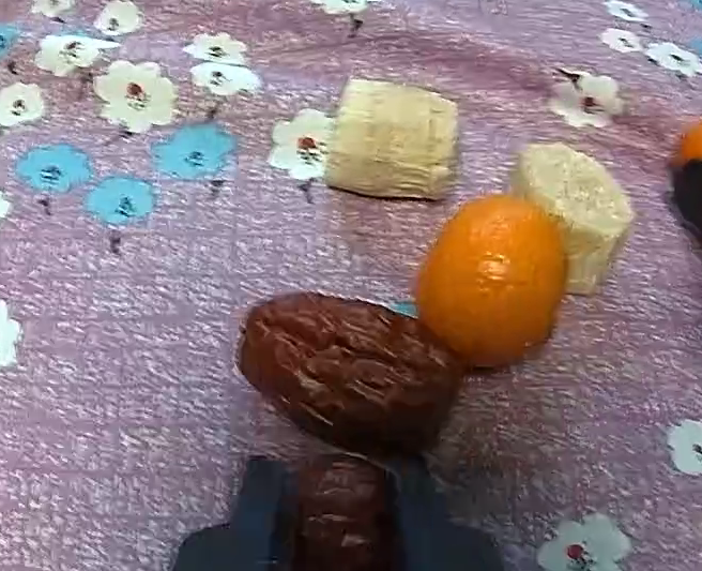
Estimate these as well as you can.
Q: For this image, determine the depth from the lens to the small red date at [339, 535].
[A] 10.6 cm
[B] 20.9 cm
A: [A]
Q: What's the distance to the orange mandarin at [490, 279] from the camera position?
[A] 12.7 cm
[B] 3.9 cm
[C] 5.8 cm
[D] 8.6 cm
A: [A]
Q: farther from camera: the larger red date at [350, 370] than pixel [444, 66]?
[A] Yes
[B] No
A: [B]
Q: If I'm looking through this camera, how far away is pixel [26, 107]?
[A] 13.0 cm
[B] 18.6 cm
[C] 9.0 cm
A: [B]
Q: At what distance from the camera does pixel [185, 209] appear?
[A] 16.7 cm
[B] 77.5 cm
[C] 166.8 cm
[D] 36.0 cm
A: [A]
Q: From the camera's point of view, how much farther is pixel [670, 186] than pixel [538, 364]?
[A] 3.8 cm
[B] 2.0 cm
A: [A]
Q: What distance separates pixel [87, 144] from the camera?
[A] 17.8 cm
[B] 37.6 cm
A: [A]
